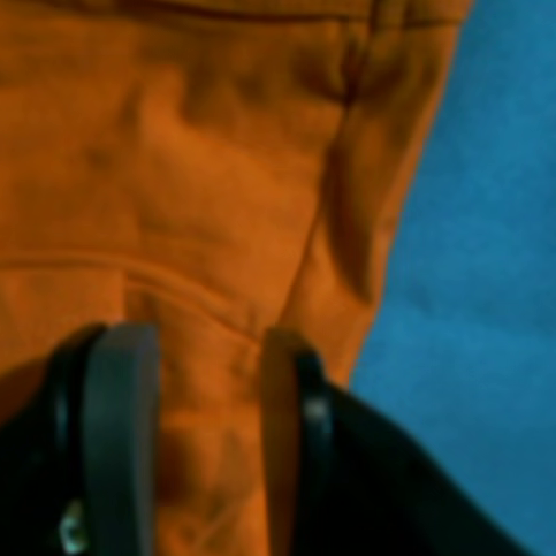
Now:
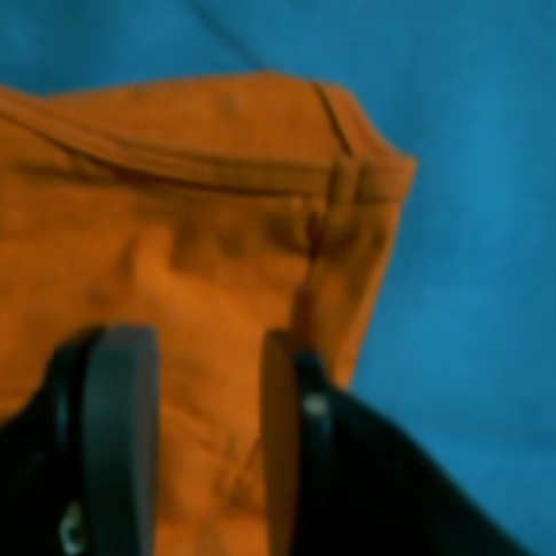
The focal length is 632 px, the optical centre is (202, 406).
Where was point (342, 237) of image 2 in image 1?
[385, 74]
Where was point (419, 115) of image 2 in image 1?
out of view
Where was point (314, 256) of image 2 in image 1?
[350, 101]
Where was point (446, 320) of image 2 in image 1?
[493, 188]
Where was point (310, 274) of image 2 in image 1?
[344, 125]
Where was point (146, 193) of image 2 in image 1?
[152, 26]
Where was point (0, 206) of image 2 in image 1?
out of view
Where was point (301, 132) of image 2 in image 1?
out of view
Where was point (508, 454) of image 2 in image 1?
[555, 340]
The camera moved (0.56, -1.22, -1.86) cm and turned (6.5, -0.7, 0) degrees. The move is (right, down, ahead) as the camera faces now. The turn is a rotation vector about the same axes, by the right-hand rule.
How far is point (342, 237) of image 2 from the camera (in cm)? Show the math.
Match in image 1: (385, 74)
Lens distortion: small
Corrected for the turn = (385, 74) rotated by (-6.5, 0.7, 0) degrees = (384, 160)
Disparity in y = 160 − 237 = -77 px
Pixels from centre = 160 − 406 = -246 px
Depth = (focal length × move down − pixels from centre × move ahead) / disparity = (632 × (-1.22) − (-246) × (-1.86)) / (-77) = (-771.04 − 457.56) / (-77) = -1228.6 / (-77) = 16.0 cm
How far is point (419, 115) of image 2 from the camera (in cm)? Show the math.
Match in image 1: out of view, so can't triangulate
Depth ≈ 18.8 cm
